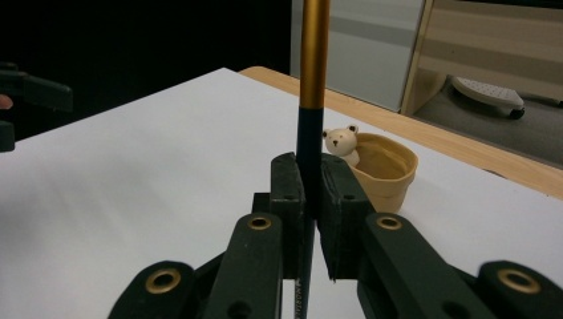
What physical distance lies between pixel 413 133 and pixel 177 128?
1.244 feet

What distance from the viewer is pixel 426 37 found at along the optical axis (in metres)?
1.280

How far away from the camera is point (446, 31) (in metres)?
1.220

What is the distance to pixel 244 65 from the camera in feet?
4.805

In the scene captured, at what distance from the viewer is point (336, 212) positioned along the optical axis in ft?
0.256

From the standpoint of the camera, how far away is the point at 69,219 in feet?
1.048

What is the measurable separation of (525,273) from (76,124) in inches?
23.07

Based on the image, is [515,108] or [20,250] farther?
[515,108]

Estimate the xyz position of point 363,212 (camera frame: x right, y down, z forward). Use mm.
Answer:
(22, 14, 77)

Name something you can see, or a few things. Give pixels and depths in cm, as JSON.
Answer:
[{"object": "stick", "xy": [314, 53], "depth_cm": 8.6}, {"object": "pot", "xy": [388, 170], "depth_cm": 29.7}]

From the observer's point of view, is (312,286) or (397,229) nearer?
(397,229)

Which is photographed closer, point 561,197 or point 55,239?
point 55,239

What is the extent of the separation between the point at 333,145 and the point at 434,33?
1.296 meters

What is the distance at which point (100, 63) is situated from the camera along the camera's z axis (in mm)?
990

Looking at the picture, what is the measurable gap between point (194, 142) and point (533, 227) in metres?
0.419

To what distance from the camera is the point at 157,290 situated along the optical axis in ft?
0.175

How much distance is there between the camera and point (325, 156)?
0.112m

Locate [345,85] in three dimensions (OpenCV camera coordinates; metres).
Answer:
(0.365, -0.413, 1.623)
